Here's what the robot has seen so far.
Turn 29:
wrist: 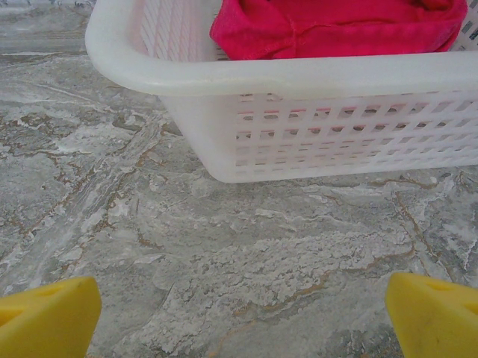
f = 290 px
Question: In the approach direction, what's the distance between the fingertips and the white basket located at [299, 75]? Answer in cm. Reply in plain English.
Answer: Along the tool axis, the white basket located at [299, 75] sits beyond the tool tip by 1.9 cm.

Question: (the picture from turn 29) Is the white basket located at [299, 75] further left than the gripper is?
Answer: no

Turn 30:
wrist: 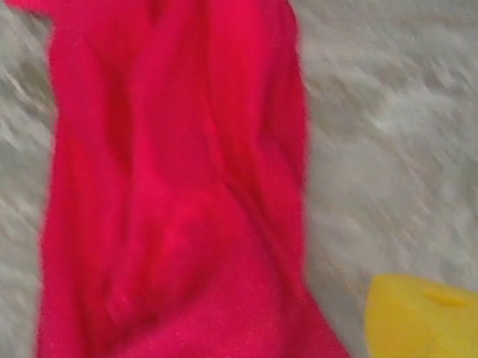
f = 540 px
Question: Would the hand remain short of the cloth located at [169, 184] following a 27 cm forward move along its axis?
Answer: no

